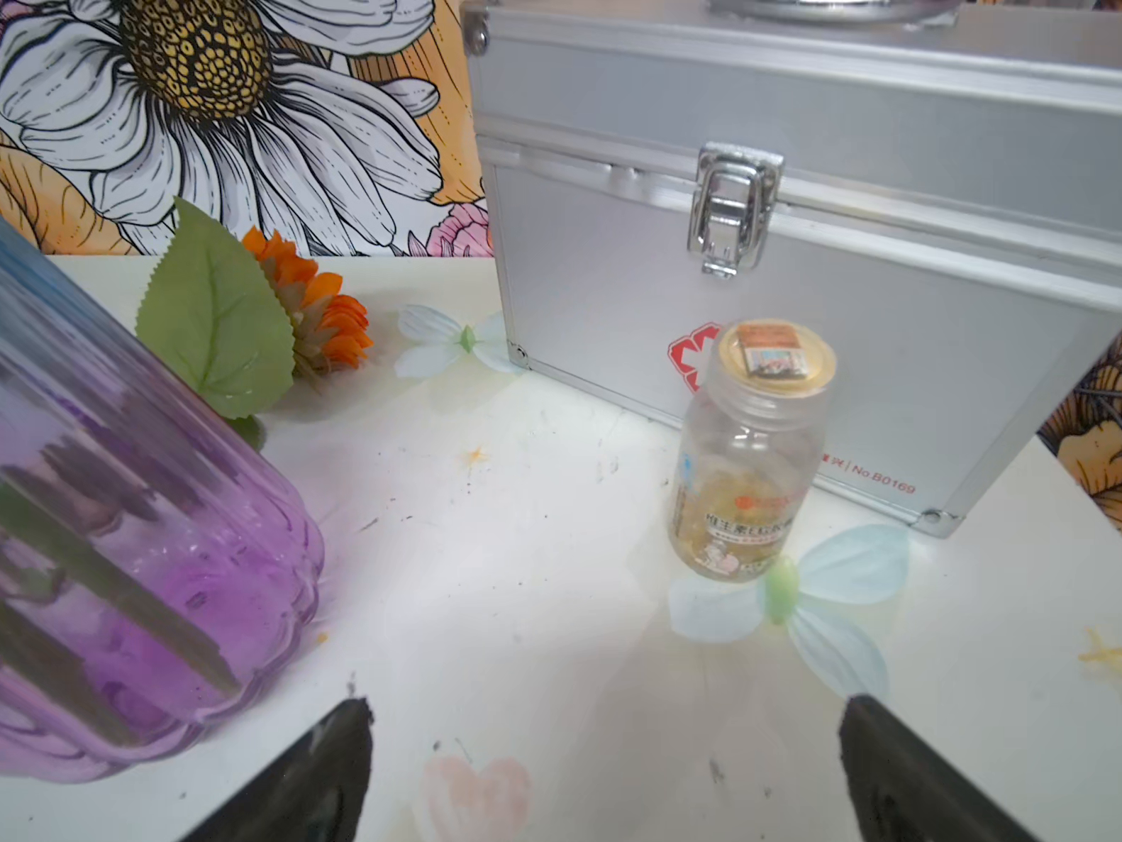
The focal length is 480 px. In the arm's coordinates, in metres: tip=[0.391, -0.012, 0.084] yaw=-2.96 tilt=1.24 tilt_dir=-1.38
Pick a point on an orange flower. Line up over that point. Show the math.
Orange flower: pixel (328, 314)
Going straight down, the gripper lands at: (609, 802)
Error right in the picture ≈ -0.164 m
Error up in the picture ≈ 0.209 m
Picture right, in the arm's axes = (cos(yaw), sin(yaw)) = (cos(-2.96), sin(-2.96)) = (-0.984, -0.181)
Picture up, in the arm's axes = (-sin(yaw), cos(yaw)) = (0.181, -0.984)
Move = error right · picture right + error up · picture up = -0.164 · (-0.984, -0.181) + 0.209 · (0.181, -0.984) = (0.199, -0.176) m
Target = tip + move = (0.391, -0.012) + (0.199, -0.176) = (0.590, -0.188) m
Length of the move = √(0.199² + (-0.176)²) = 0.266 m
Already lined up (within 0.02 m)? 0.266 ≥ 0.02, so no
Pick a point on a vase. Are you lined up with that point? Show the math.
Vase: pixel (81, 453)
Going straight down, the gripper lands at: (609, 802)
Error right in the picture ≈ -0.130 m
Error up in the picture ≈ 0.047 m
Picture right, in the arm's axes = (cos(yaw), sin(yaw)) = (cos(-2.96), sin(-2.96)) = (-0.984, -0.181)
Picture up, in the arm's axes = (-sin(yaw), cos(yaw)) = (0.181, -0.984)
Move = error right · picture right + error up · picture up = -0.130 · (-0.984, -0.181) + 0.047 · (0.181, -0.984) = (0.136, -0.023) m
Target = tip + move = (0.391, -0.012) + (0.136, -0.023) = (0.527, -0.035) m
Length of the move = √(0.136² + (-0.023)²) = 0.138 m
Lined up (within 0.02 m)? 0.138 ≥ 0.02, so no
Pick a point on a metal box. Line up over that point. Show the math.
Metal box: pixel (966, 179)
Going straight down, the gripper lands at: (609, 802)
Error right in the picture ≈ 0.105 m
Error up in the picture ≈ 0.123 m
Picture right, in the arm's axes = (cos(yaw), sin(yaw)) = (cos(-2.96), sin(-2.96)) = (-0.984, -0.181)
Picture up, in the arm's axes = (-sin(yaw), cos(yaw)) = (0.181, -0.984)
Move = error right · picture right + error up · picture up = 0.105 · (-0.984, -0.181) + 0.123 · (0.181, -0.984) = (-0.081, -0.140) m
Target = tip + move = (0.391, -0.012) + (-0.081, -0.140) = (0.310, -0.152) m
Length of the move = √((-0.081)² + (-0.140)²) = 0.162 m
Already lined up (within 0.02 m)? 0.162 ≥ 0.02, so no
